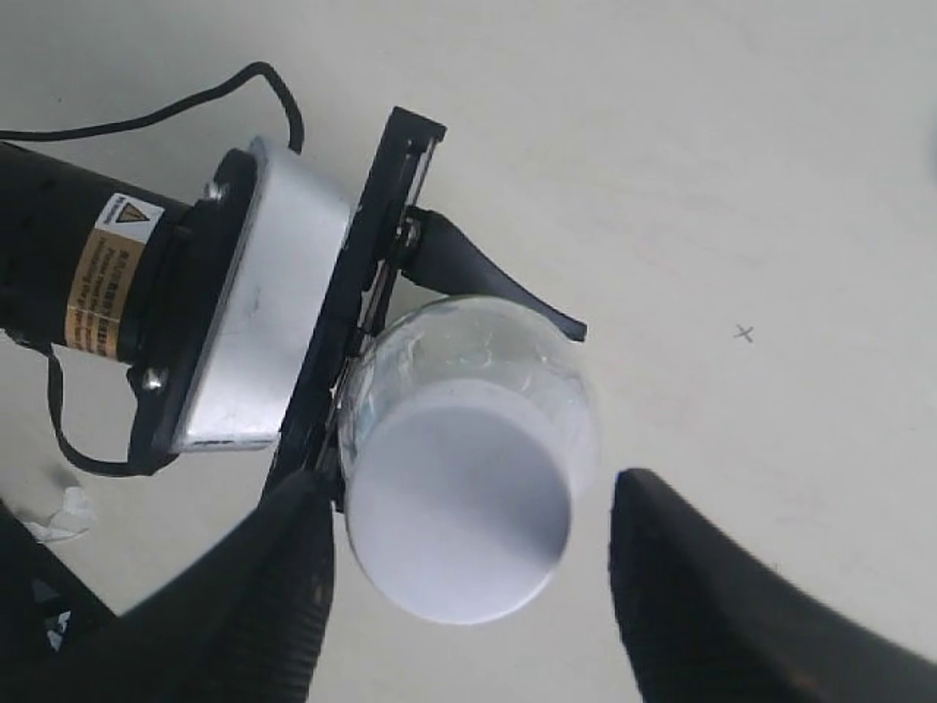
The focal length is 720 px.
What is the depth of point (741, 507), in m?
0.333
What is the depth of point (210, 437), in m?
0.172
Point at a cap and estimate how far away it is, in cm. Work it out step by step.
Location: (461, 506)
Opposite edges: (458, 381), (458, 623)
Span in the image = 623 - 381 = 242 px
Actual span ~ 4.1 cm
Distance from the camera = focal length * actual span / span in the image = 720 * 4.1 / 242 = 12.2 cm
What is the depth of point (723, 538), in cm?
9.4
